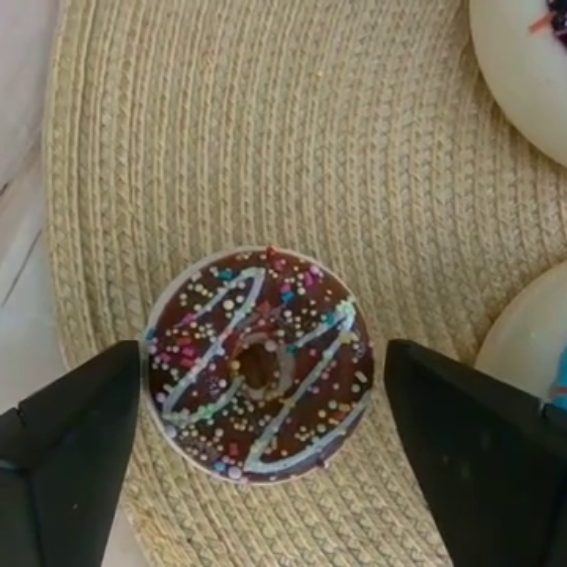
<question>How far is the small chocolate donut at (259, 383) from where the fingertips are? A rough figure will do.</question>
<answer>0.01 m</answer>
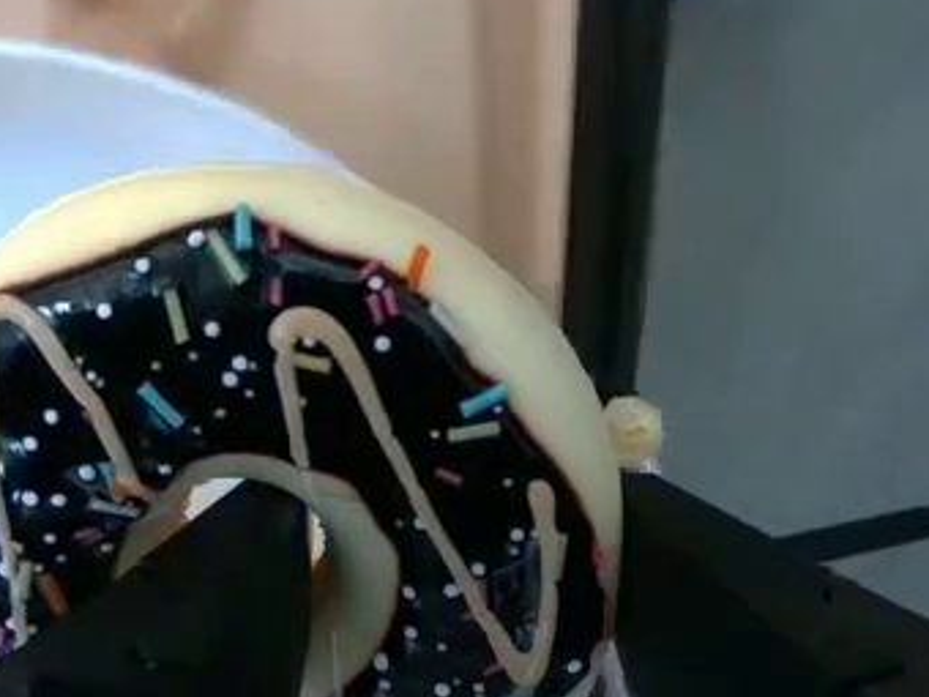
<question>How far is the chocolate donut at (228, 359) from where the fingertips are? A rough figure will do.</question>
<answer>0.04 m</answer>
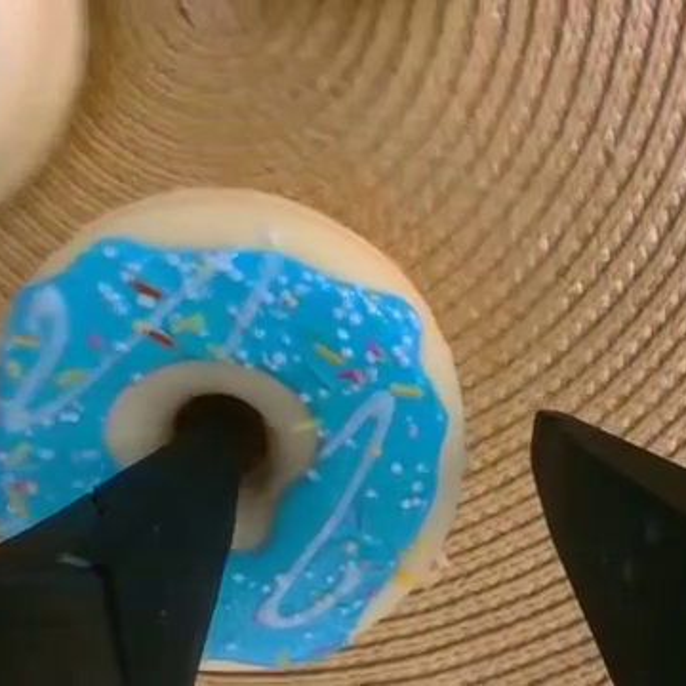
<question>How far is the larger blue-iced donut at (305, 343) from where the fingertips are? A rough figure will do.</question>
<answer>0.03 m</answer>
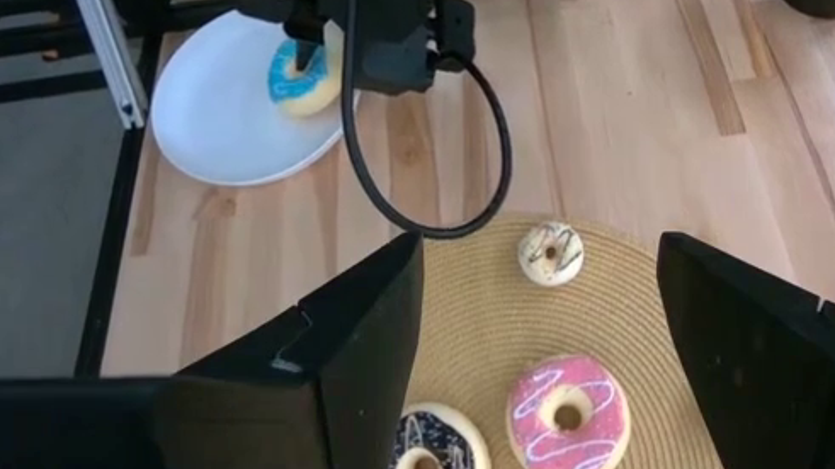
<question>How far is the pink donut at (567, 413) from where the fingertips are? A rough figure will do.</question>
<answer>0.30 m</answer>
